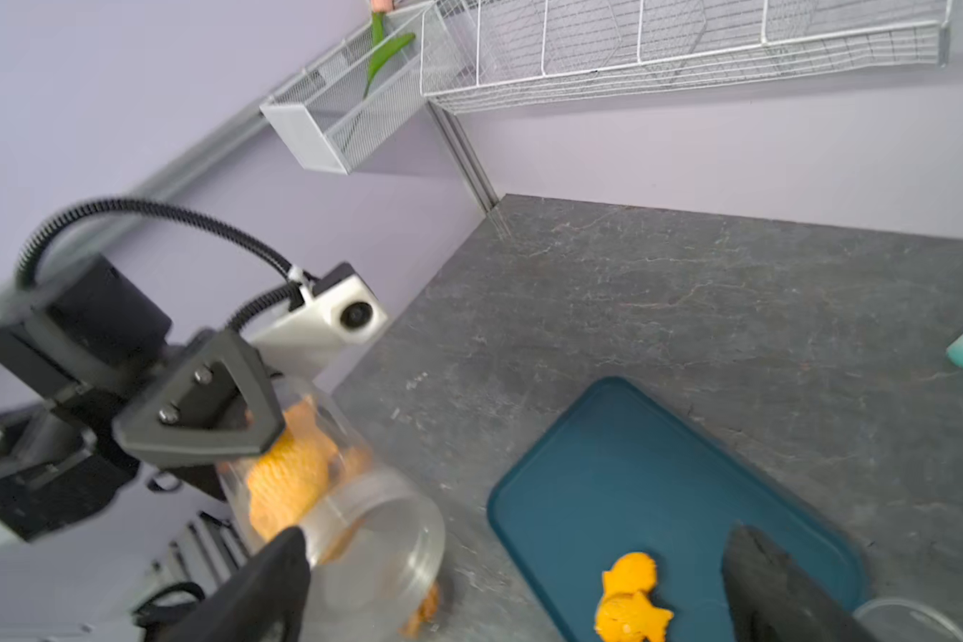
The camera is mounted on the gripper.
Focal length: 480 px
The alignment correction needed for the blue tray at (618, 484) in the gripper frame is 10.6 cm right and 31.3 cm down.
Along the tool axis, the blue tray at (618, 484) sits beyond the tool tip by 30.3 cm.
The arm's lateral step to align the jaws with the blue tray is 10.6 cm right.
